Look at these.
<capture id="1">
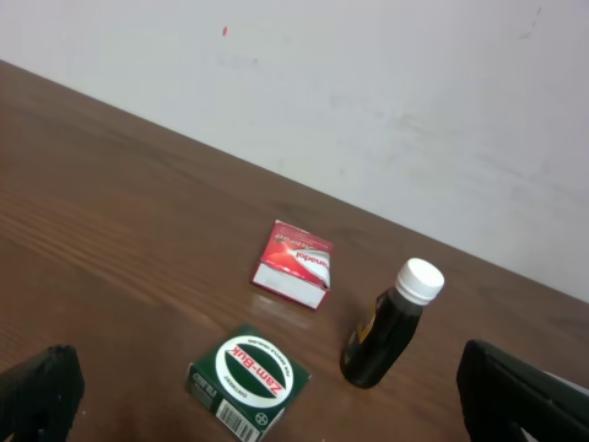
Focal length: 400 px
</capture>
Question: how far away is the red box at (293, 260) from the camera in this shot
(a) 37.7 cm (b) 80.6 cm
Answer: a

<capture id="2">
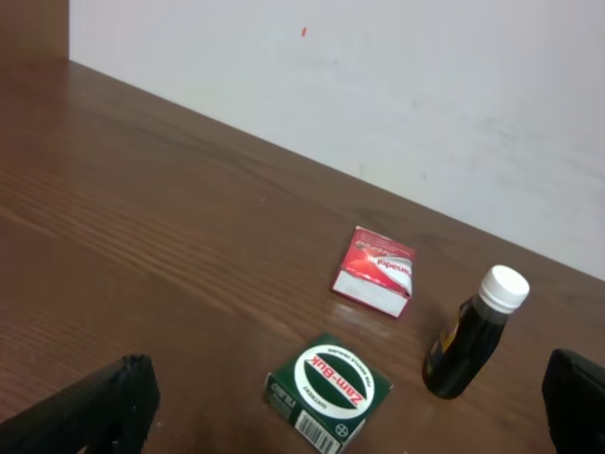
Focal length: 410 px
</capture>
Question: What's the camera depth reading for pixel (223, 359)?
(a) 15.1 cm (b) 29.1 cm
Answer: b

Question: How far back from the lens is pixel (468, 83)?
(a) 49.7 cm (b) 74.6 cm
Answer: a

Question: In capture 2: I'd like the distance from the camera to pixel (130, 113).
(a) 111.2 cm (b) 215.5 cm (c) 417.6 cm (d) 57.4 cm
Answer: d

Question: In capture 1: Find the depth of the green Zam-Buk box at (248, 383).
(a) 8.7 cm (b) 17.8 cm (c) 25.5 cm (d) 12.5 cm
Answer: c

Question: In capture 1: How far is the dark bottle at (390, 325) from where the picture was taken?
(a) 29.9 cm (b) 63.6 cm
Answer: a

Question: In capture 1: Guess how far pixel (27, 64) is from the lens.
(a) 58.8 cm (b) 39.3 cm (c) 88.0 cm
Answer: a

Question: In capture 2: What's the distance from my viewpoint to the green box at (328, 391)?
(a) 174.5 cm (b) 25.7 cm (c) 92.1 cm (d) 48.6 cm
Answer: b

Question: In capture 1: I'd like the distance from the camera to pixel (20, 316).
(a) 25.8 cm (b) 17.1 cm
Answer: a

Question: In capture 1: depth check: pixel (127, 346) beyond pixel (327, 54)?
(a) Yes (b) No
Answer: b

